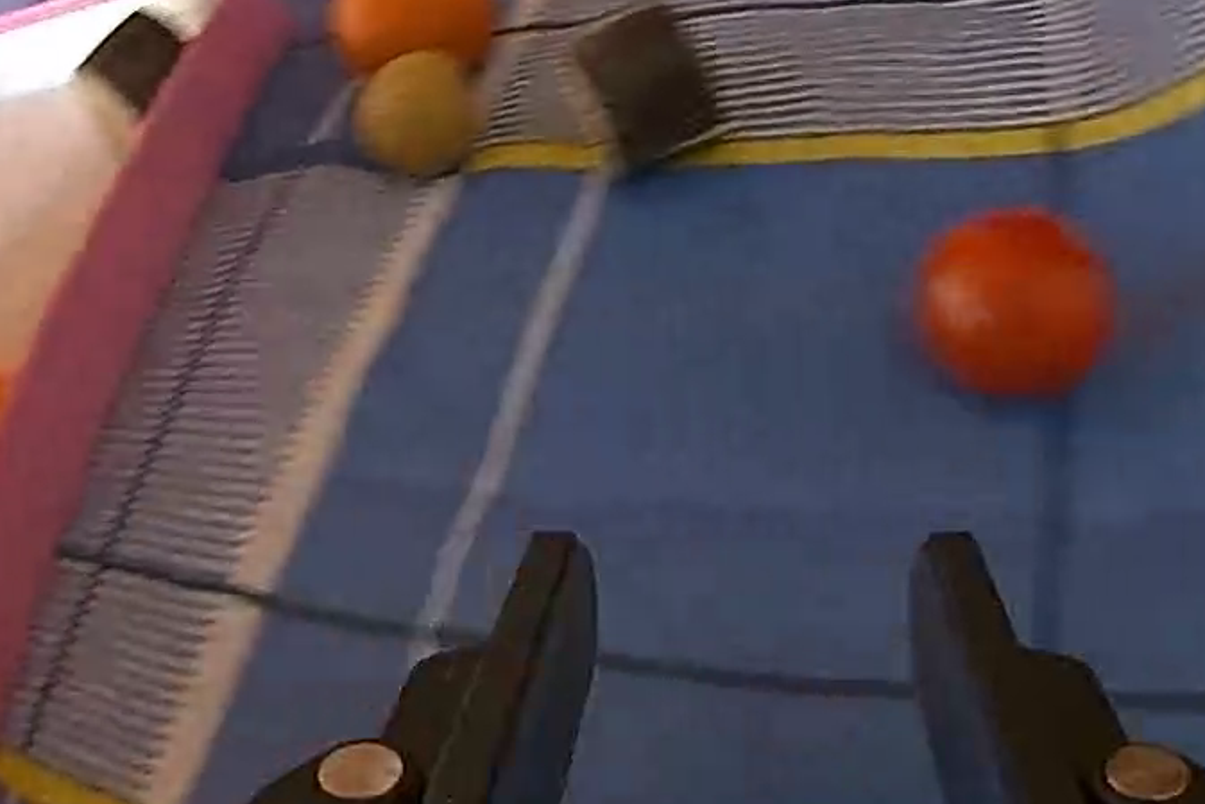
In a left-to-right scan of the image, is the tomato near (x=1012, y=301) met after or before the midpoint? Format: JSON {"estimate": "after"}
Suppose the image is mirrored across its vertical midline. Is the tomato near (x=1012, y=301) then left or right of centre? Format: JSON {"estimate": "left"}
